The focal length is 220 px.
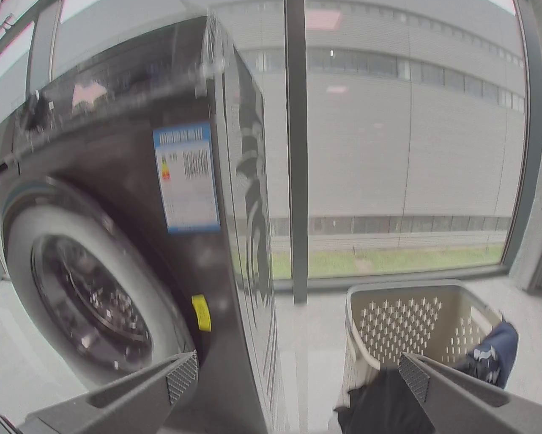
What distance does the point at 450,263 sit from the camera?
1.066 metres

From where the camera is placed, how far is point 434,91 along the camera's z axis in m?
0.828

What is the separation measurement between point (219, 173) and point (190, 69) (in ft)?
0.355

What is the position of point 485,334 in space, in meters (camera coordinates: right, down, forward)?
(0.528, 0.277, 0.341)

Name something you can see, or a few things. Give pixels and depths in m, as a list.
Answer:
- basket [410, 318]: 0.515 m
- black garment [386, 414]: 0.265 m

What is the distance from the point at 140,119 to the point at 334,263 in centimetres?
106.8

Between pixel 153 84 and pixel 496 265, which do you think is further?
pixel 496 265

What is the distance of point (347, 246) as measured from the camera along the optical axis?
107.7cm

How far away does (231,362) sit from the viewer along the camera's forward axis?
1.003 feet

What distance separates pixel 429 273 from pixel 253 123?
123.6 cm

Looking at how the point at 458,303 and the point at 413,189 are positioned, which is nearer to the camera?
the point at 458,303

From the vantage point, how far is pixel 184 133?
0.217 m

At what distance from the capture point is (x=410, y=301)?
1.657 feet

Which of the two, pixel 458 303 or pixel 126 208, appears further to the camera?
pixel 458 303

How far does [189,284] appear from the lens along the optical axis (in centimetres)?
26.8

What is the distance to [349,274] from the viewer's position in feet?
3.667

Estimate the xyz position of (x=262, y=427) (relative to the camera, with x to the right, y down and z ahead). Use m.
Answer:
(-0.032, 0.483, 0.376)

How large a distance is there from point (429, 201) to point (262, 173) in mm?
958
